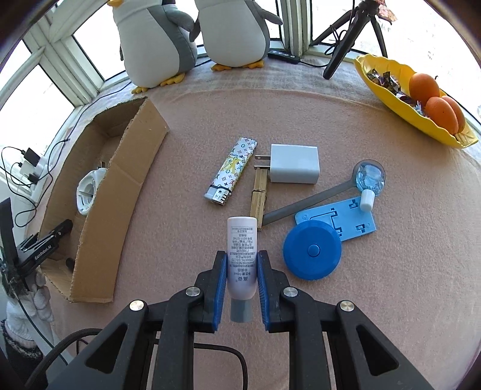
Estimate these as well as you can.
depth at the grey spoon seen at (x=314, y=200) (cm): 16.5
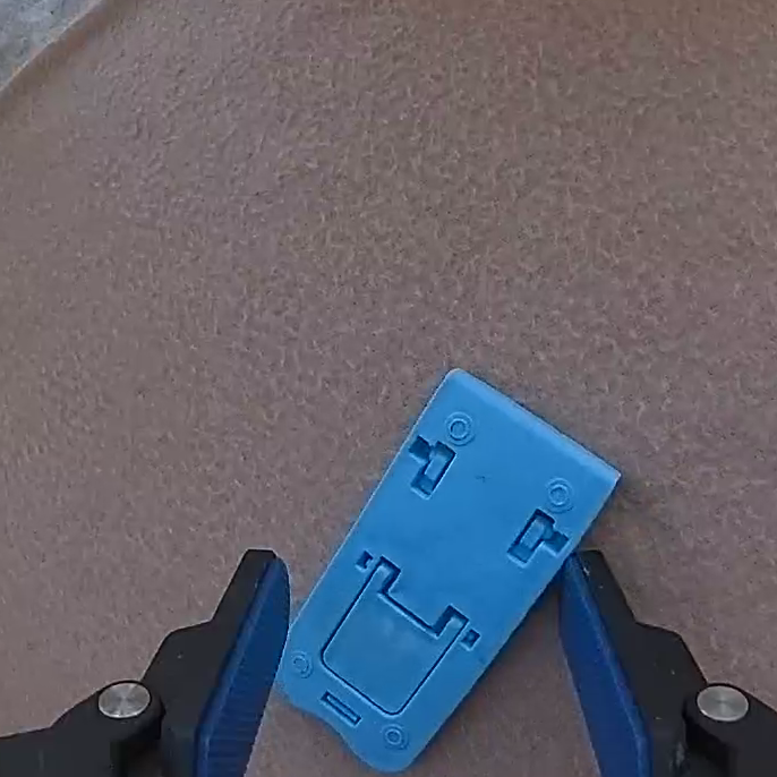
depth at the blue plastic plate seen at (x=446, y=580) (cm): 12.5
